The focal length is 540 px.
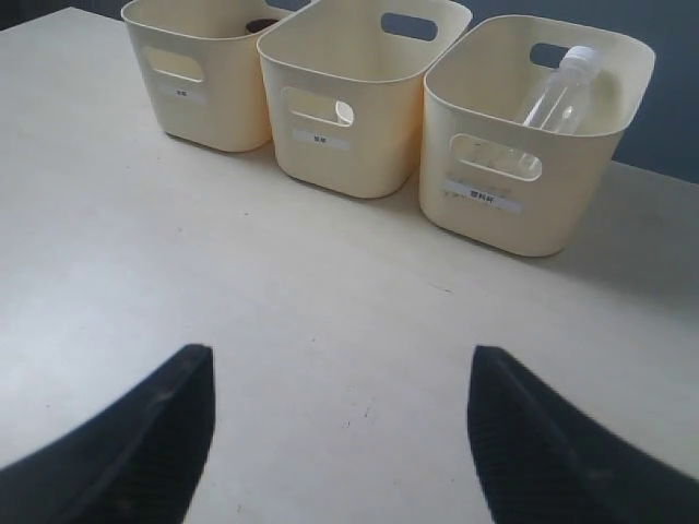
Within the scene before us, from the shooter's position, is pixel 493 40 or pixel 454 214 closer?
pixel 454 214

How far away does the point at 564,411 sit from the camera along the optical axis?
0.294 ft

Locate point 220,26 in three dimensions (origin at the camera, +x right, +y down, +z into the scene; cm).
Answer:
(-17.6, -29.3, 74.8)

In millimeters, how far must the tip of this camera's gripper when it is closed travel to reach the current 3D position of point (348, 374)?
304

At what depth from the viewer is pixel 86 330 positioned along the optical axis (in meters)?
0.446

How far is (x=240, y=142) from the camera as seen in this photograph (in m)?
0.633

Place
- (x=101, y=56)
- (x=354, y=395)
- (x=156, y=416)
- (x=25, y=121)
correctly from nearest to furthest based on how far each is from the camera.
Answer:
1. (x=156, y=416)
2. (x=354, y=395)
3. (x=25, y=121)
4. (x=101, y=56)

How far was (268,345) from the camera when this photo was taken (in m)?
0.436

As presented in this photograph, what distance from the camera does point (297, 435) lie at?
37.9 centimetres

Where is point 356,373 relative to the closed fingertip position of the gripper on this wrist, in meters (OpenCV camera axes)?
(0.007, 0.072, 0.296)

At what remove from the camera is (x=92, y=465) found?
0.234 ft

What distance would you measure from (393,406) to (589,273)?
0.772 feet

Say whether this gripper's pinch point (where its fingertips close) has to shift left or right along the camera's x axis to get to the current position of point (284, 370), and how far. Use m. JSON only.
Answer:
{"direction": "left", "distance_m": 0.048}

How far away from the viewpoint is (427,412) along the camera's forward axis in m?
0.392

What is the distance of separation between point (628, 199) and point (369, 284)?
31.1 centimetres

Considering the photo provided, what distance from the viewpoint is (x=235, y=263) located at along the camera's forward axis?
50.6 centimetres

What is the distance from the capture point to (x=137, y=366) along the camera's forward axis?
42.0cm

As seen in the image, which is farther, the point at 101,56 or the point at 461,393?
the point at 101,56

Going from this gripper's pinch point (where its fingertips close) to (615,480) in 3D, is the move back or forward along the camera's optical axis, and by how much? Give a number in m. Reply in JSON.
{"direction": "back", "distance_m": 0.051}

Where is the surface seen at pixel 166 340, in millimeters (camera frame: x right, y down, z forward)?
(-147, 82, 439)

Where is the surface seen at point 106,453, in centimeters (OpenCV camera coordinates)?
(-3.3, 2.9, 7.5)

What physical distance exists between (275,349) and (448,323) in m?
0.145

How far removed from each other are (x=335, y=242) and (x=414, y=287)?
3.66 inches

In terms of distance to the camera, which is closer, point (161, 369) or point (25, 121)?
point (161, 369)

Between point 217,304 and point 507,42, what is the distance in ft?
1.412

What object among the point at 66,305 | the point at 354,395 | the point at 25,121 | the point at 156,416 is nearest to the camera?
the point at 156,416

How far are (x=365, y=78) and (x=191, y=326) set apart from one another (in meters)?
0.431
